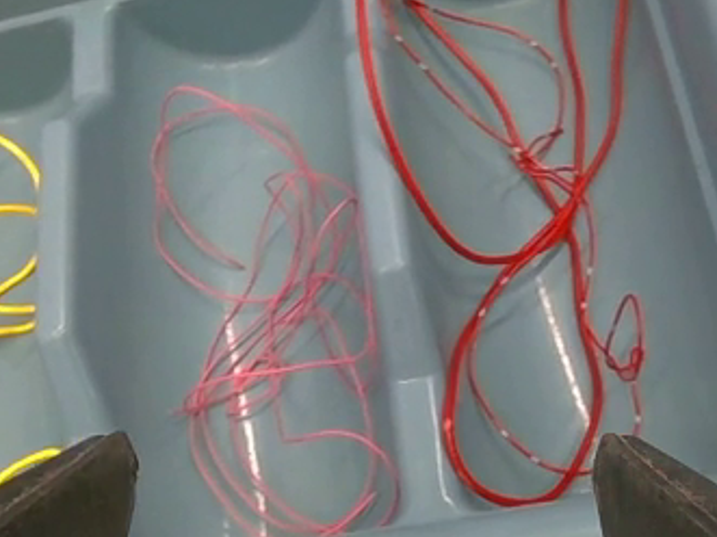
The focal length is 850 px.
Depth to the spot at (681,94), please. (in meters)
The depth is 0.312 meters.
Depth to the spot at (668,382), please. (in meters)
The depth is 0.310 meters.
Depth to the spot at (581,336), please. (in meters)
The depth is 0.325 meters.
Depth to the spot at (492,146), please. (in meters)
The depth is 0.371 meters.
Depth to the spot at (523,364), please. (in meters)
The depth is 0.324 meters.
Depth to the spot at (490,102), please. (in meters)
The depth is 0.381 meters.
